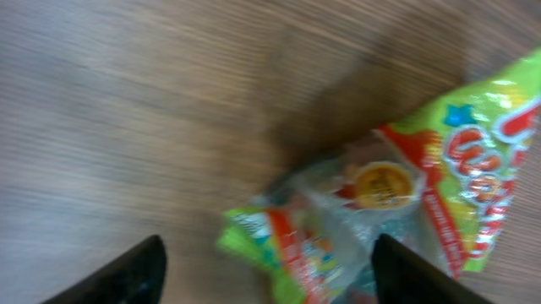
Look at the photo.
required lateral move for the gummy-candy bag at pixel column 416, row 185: Right
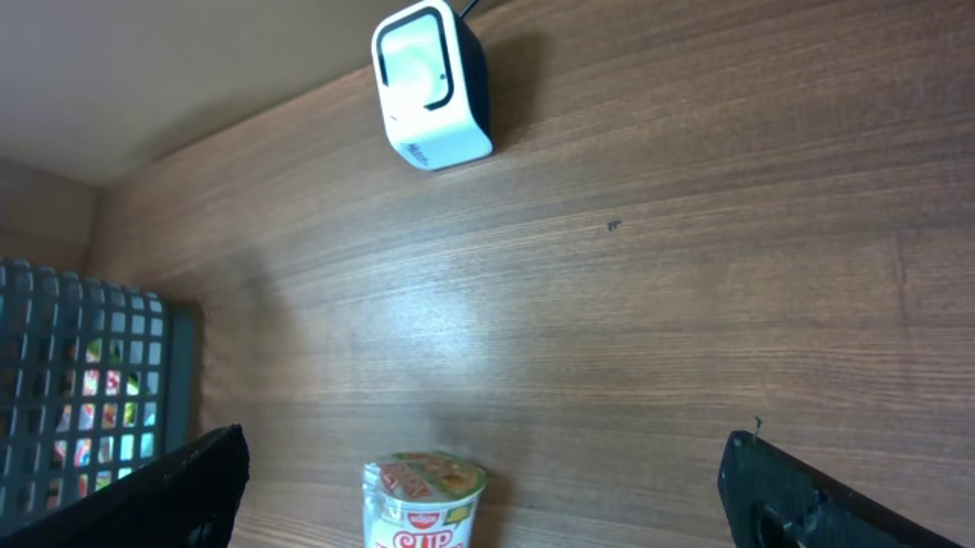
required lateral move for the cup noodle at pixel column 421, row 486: Left
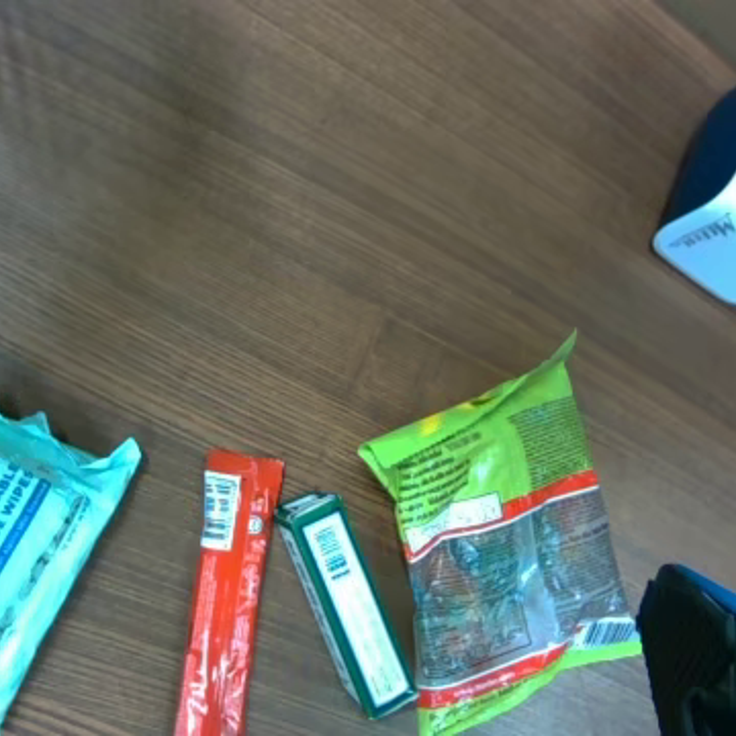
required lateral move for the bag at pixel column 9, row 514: Left
